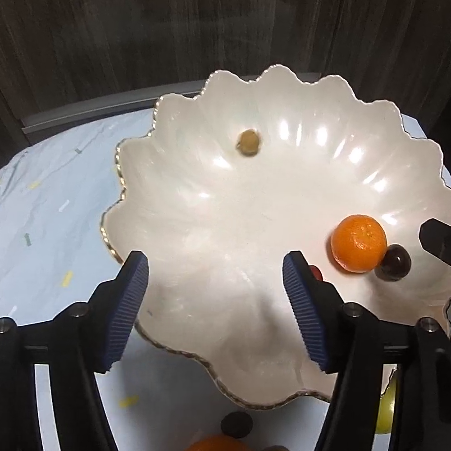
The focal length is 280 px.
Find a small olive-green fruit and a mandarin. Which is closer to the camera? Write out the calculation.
Small olive-green fruit: pixel (248, 144), depth ≈ 25.8 cm
Mandarin: pixel (358, 243), depth ≈ 17.9 cm
Comparison: 17.9 < 25.8
Closer: mandarin
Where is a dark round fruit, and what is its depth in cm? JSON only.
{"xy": [393, 261], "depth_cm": 17.8}
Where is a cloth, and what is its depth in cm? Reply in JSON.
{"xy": [38, 217], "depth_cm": 23.1}
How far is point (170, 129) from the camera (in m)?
0.228
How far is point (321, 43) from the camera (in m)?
0.417
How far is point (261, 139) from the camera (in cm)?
26.7
